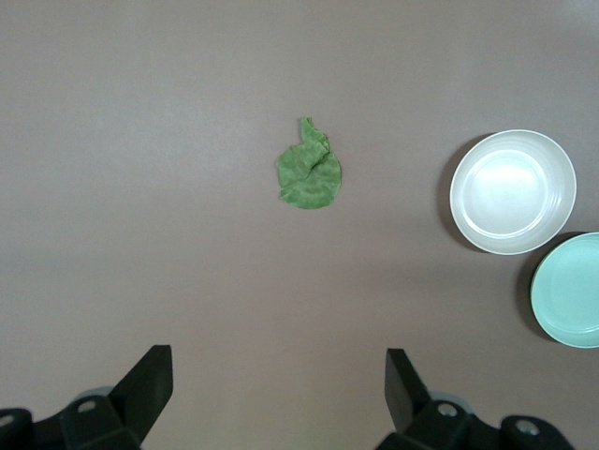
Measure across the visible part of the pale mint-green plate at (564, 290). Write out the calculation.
Physical size ~ 17.4 cm
Edges: (564, 242), (564, 343)
Apparent size = 343 - 242 = 101 px
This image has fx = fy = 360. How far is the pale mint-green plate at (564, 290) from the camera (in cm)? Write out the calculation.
Distance = focal length * physical size / apparent size = 360 * 17.4 / 101 = 62.0 cm
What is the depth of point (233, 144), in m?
0.590
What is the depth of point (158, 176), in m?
0.600
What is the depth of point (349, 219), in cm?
60.4
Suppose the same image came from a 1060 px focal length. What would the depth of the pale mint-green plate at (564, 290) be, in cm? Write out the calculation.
Distance = focal length * physical size / apparent size = 1060 * 17.4 / 101 = 182.6 cm
